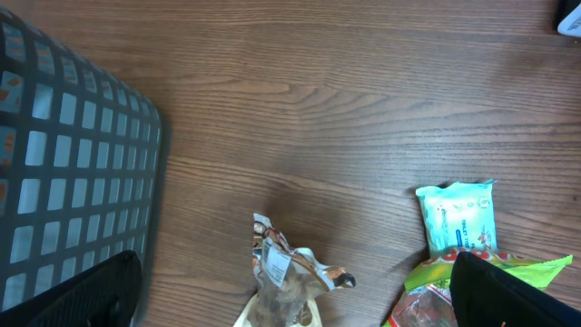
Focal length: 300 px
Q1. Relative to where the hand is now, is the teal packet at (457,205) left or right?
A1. right

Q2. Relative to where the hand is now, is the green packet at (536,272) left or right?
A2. right

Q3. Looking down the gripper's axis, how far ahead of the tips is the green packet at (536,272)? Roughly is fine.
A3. about 13 centimetres

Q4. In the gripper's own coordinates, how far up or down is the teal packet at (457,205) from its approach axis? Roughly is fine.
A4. down 11 centimetres

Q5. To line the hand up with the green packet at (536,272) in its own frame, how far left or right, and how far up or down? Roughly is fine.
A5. right 22 centimetres; down 13 centimetres

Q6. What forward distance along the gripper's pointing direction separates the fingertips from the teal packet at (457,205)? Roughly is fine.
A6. about 20 centimetres

